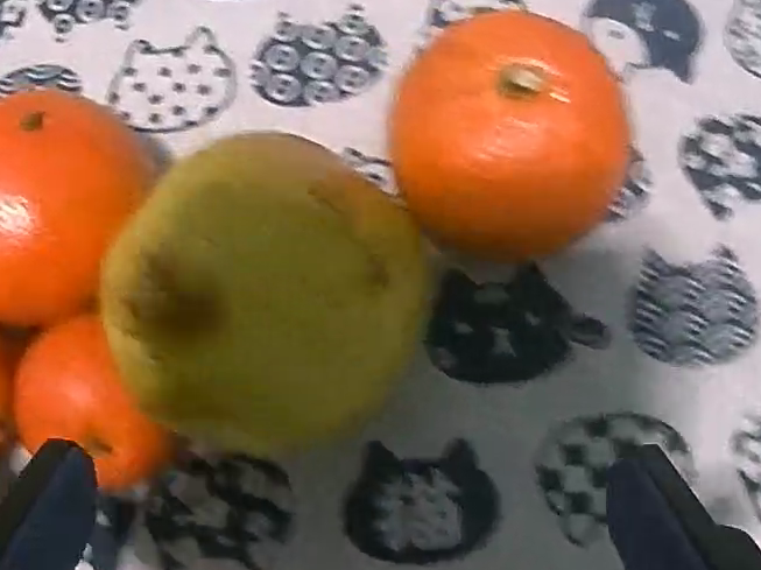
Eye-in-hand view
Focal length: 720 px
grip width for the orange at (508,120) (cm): 5.6
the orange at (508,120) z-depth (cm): 15.2
